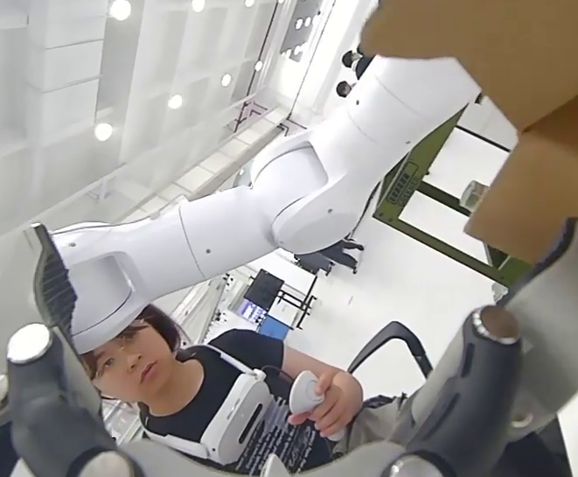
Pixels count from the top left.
How far into the scene is the spot at 383,207, counting from the camera? Measure in cm.
Answer:
96.2
How far into the scene is the spot at 430,444, counting from the camera? Measure in cm.
Answer:
6.6
How far into the scene is the spot at 269,50, counting from the camera? Measure in cm.
Answer:
660.7
